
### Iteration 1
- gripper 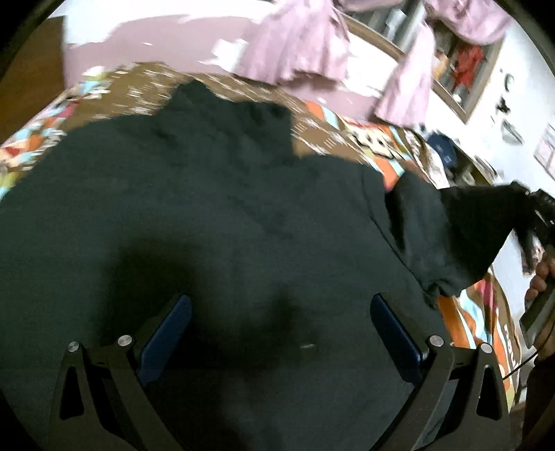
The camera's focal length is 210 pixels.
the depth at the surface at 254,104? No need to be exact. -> It's 255 mm away.

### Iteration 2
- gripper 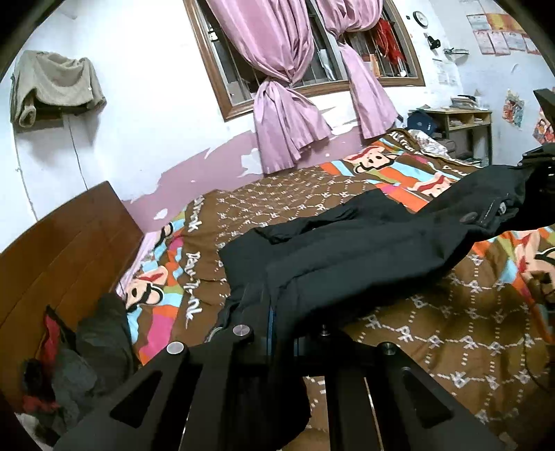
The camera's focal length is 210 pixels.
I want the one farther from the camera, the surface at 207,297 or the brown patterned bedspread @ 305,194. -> Looks like the brown patterned bedspread @ 305,194.
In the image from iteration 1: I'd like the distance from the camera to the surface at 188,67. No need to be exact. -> Its depth is about 643 mm.
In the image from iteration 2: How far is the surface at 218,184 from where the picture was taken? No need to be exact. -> 1308 mm from the camera.
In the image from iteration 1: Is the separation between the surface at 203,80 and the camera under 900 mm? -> yes
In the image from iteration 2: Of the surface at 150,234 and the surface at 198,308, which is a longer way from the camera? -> The surface at 150,234, by depth.
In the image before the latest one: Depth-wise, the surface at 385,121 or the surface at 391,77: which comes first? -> It's the surface at 391,77.
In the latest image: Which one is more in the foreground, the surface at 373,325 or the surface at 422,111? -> The surface at 373,325 is closer to the camera.
